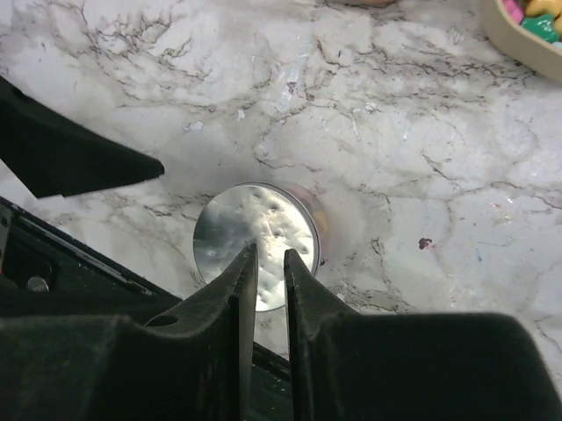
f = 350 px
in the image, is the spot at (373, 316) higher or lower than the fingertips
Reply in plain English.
In the image, the spot at (373, 316) appears lower than the fingertips.
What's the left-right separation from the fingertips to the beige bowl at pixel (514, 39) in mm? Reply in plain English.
135 mm to the right, more or less.
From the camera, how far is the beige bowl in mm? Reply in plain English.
Looks like 189 mm.
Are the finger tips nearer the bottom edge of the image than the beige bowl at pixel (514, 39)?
Yes.
